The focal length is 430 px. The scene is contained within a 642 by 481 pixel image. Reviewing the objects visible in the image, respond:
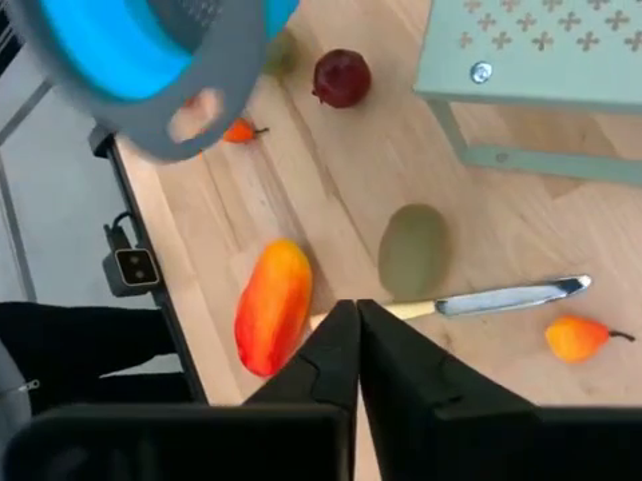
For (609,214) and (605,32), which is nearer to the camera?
(605,32)

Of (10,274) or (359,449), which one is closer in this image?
(359,449)

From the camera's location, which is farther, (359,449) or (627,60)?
(359,449)

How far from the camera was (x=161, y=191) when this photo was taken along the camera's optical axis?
488 millimetres

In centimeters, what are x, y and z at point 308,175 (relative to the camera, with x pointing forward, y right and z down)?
(40.2, -1.2, -6.0)

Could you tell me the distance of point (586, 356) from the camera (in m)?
0.28

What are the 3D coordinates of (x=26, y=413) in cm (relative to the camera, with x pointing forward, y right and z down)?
(53.6, -37.8, 22.2)

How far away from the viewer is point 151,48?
24.2 cm

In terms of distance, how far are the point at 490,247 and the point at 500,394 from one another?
0.29m

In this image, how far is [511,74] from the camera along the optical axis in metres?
0.18

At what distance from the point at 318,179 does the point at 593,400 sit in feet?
0.88

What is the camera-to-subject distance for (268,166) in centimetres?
42.2

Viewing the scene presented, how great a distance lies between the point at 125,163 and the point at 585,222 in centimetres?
48.1

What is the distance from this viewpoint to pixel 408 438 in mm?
64

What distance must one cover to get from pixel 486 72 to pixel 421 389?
0.17m

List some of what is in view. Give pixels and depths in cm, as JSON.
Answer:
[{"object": "fruit", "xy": [272, 306], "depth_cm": 35.7}]

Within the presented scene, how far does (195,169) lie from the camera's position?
46.5 cm

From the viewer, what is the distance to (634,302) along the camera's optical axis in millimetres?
286
